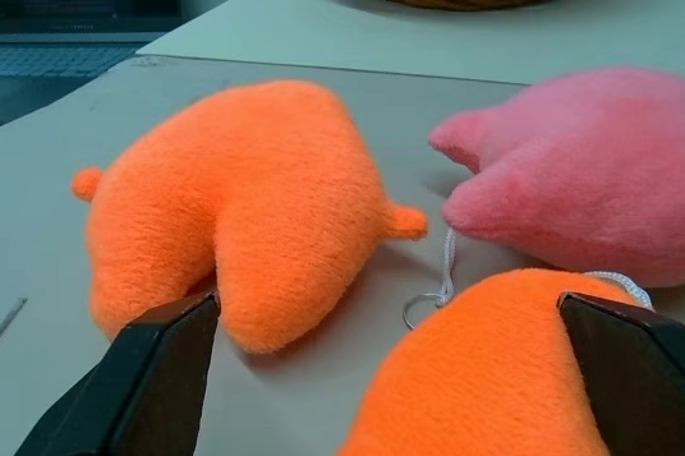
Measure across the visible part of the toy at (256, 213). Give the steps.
True size ≈ 9.8 cm
Endpoints: (92, 313), (366, 148)
Size in the image = √((366 - 92)² + (313 - 148)²) = 320 px
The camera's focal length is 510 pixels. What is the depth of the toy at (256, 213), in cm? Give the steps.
Distance from the camera = focal length · true size / size in the image = 510 · 9.8 / 320 = 15.6 cm
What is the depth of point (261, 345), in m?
0.140
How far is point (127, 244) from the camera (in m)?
0.149
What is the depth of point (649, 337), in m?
0.076
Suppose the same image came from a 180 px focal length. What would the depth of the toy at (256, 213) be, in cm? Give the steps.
Distance from the camera = focal length · true size / size in the image = 180 · 9.8 / 320 = 5.5 cm
